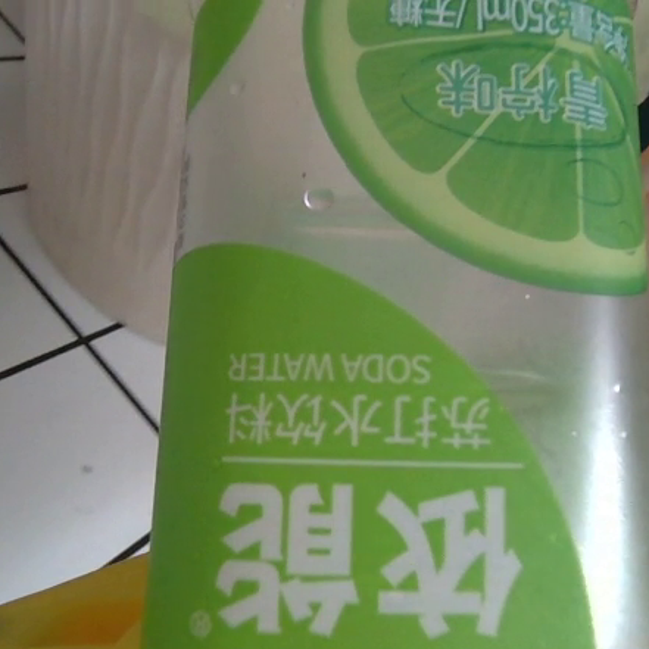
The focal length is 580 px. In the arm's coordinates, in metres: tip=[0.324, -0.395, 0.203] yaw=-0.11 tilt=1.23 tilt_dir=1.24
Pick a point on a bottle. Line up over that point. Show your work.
Bottle: pixel (409, 514)
Where the gripper would land: (400, 568)
Offset right in the picture ≈ -0.021 m
Offset up in the picture ≈ -0.010 m, ignoring height (the point only appears above the landing spot because of the viewpoint)
Picture right, in the arm's axes = (cos(yaw), sin(yaw)) = (cos(-0.11), sin(-0.11)) = (0.994, -0.110)
Picture up, in the arm's axes = (-sin(yaw), cos(yaw)) = (0.110, 0.994)
Move = offset right · picture right + offset up · picture up = -0.021 · (0.994, -0.110) + (-0.010) · (0.110, 0.994) = (-0.022, -0.008) m
New position = tip + move = (0.324, -0.395) + (-0.022, -0.008) = (0.302, -0.403) m
Distance to move = √((-0.022)² + (-0.008)²) = 0.023 m
Lined up before moving (within 0.02 m)? 0.023 ≥ 0.02, so no
